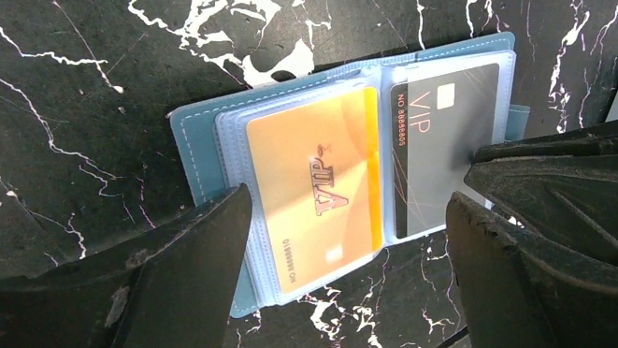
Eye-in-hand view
How far away is the thin card at (313, 141) from the hand's fingertips (inches)? Tell me briefly. Answer: Something like 1 in.
Left of the end effector or right of it, where's the card holder at (197, 137)? Tell me briefly. Answer: The answer is left.
